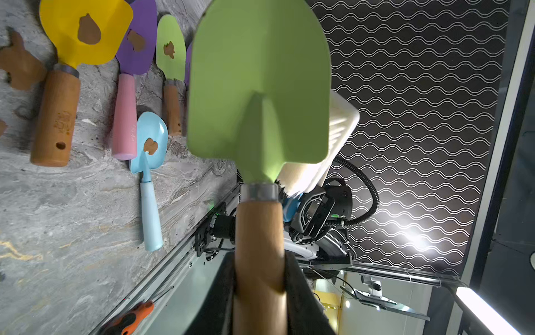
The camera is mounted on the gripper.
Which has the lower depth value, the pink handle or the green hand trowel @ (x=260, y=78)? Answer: green hand trowel
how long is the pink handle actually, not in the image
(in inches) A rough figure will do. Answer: 4
